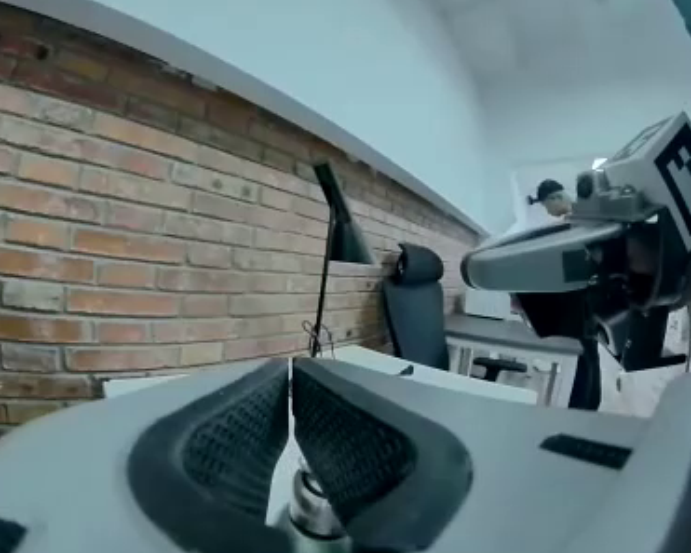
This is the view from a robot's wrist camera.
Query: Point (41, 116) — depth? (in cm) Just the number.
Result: 27.0
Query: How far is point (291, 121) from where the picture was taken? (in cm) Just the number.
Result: 75.1
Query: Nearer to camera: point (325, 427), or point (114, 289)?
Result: point (325, 427)
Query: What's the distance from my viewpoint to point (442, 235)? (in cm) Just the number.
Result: 185.2
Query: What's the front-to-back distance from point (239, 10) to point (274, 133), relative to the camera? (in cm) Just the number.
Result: 28.3
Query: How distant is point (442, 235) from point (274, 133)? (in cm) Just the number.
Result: 142.6
